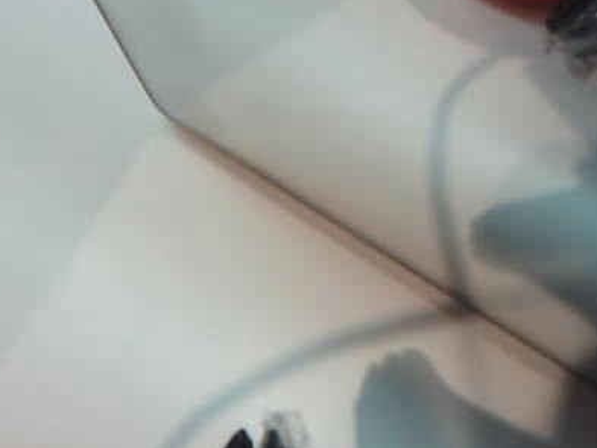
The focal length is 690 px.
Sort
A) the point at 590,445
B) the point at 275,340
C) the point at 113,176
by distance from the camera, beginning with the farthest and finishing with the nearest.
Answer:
the point at 113,176, the point at 275,340, the point at 590,445

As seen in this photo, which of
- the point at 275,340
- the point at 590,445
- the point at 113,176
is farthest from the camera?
the point at 113,176

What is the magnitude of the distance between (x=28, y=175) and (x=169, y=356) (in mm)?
61

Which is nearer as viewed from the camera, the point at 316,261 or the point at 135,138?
the point at 316,261

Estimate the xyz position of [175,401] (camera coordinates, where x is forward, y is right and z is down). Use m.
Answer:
(0.151, -0.026, 0.038)

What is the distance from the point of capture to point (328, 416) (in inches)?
5.54

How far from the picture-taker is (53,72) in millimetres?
180

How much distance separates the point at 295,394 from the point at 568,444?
52 millimetres

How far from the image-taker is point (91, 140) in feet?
0.565

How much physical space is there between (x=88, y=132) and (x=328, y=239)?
2.70 inches

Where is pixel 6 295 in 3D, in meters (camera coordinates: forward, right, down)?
(0.170, -0.069, 0.017)

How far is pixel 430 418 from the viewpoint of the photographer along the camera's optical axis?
0.135 meters

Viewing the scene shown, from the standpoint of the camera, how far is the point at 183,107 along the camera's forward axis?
14.8cm

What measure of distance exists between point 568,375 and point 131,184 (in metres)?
0.104

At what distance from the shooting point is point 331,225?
0.488 feet

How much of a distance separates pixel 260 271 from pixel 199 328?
18mm

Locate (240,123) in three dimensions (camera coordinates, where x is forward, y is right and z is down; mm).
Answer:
(135, -11, -20)

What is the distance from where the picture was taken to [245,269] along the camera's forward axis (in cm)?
15.3

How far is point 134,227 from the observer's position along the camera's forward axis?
16.3cm

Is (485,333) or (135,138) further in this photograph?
(135,138)

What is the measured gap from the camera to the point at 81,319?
0.162 metres
